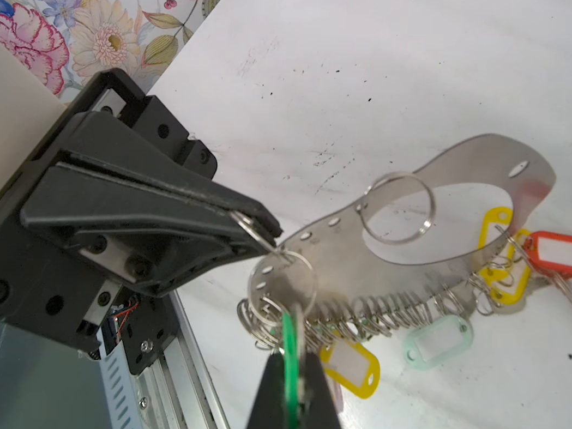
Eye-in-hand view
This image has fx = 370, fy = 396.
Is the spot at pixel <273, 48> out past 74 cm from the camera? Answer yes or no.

No.

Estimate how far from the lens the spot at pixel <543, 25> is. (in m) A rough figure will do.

It's roughly 0.27 m from the lens.

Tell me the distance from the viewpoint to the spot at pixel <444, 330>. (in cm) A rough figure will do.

Approximately 26 cm.

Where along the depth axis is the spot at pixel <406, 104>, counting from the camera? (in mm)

Looks like 319 mm.

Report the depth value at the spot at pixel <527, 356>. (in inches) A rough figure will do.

It's about 9 in away.

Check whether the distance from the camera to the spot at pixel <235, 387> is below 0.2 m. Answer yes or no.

No.

